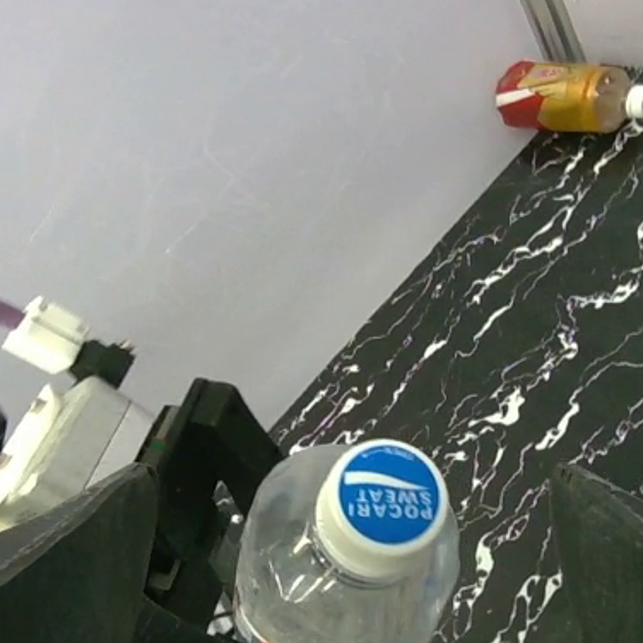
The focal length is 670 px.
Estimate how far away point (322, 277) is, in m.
0.776
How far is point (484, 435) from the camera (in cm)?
61.3
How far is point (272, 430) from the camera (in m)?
0.779
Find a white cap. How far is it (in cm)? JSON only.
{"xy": [382, 503], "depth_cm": 16.1}
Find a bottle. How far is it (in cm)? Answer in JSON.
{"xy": [348, 566], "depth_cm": 16.7}
